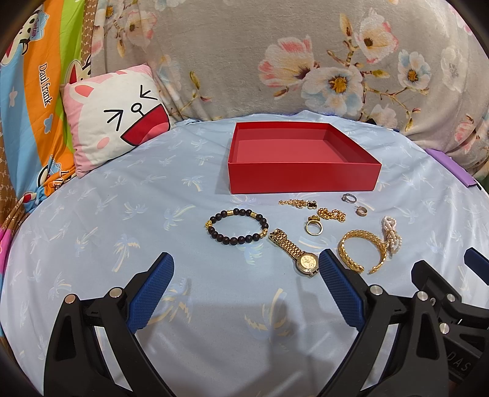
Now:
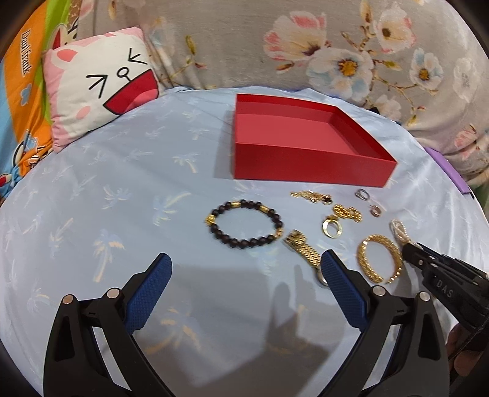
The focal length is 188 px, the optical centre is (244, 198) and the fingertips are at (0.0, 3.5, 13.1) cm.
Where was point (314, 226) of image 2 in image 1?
[297, 227]
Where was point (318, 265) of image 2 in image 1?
[297, 256]
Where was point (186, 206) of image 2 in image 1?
[190, 215]
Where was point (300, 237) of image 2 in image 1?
[281, 234]
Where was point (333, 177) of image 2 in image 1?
[321, 185]
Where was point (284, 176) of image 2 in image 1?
[275, 189]
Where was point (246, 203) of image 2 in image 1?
[239, 211]
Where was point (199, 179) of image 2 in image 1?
[202, 195]
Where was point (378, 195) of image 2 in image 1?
[367, 197]
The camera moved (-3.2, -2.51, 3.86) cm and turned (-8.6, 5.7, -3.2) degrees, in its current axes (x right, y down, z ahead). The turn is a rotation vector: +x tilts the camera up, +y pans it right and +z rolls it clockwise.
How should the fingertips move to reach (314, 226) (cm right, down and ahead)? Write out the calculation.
Match in image 1: (297, 227)
Lens distortion: small
Without the rotation = (297, 227) rotated by (8.6, -5.7, 3.2) degrees = (276, 201)
Disparity in x = 276 - 314 = -38 px
Pixels from centre = 276 - 244 = 32 px
Depth = (focal length * move right - pixels from centre * move ahead) / disparity = (188 * (-3.2) - 32 * 3.86) / (-38) = (-601.6 - 123.52) / (-38) = -725.12 / (-38) = 19.1 cm
Right of the camera ≈ 7.4 cm
Down from the camera ≈ 3.1 cm
From the fingertips = (right, down, depth) - fingertips = (7.4, 3.1, 19.1) - (0.0, 3.5, 13.1) = (7.4, -0.4, 6.0) cm
Between the fingers? no
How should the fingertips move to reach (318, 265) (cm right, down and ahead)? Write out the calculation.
Match in image 1: (297, 256)
Lens distortion: too large to triangulate
Depth by eye ≈ 14.7 cm
Right of the camera ≈ 6.4 cm
Down from the camera ≈ 5.8 cm
From the fingertips = (right, down, depth) - fingertips = (6.4, 5.8, 14.7) - (0.0, 3.5, 13.1) = (6.4, 2.3, 1.6) cm
Between the fingers? no
